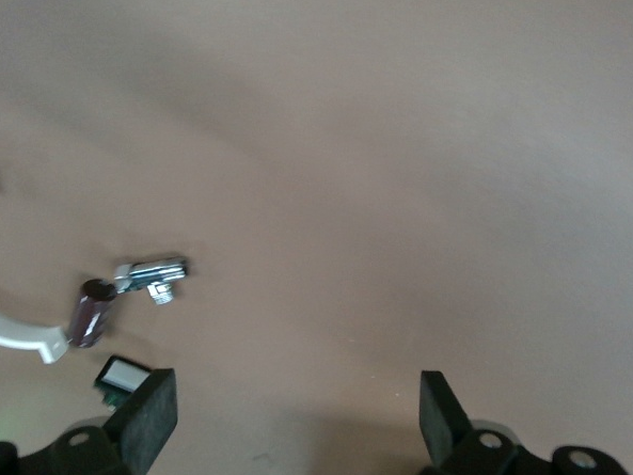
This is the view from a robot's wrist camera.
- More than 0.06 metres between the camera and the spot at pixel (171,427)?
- Yes.
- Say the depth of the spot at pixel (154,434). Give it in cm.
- 13.3 centimetres.
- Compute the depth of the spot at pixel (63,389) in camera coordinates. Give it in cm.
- 44.2 centimetres.
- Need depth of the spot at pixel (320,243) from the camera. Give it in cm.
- 35.1 centimetres.
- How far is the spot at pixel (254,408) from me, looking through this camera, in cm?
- 44.3 centimetres.
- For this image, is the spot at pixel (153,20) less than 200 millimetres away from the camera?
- No.
